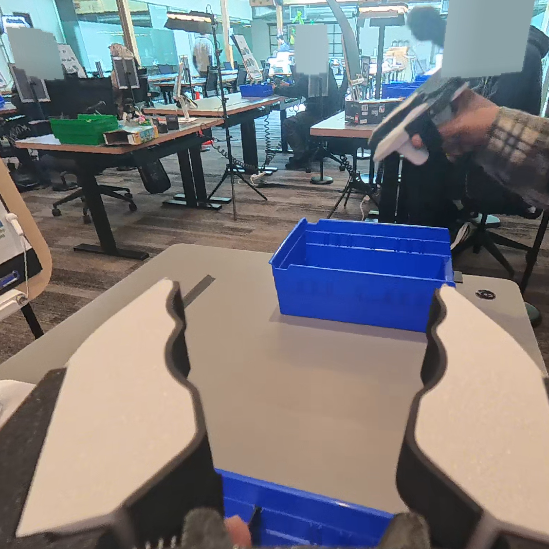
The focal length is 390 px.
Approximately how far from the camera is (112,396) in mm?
81

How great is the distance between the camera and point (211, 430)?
0.457 meters

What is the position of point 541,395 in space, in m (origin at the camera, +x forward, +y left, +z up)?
(0.075, -0.057, -0.026)

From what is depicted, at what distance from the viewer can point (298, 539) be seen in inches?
11.24

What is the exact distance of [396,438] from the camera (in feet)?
1.384

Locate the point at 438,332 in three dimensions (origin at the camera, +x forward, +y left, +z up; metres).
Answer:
(0.096, -0.043, -0.015)

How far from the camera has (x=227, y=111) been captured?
335.7 centimetres

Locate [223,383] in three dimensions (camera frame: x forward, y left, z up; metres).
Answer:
(0.528, 0.064, -0.150)

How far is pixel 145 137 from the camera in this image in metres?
2.437

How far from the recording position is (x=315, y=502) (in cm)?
26.6

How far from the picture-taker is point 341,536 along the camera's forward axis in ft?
0.878

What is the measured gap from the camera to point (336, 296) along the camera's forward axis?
606 millimetres
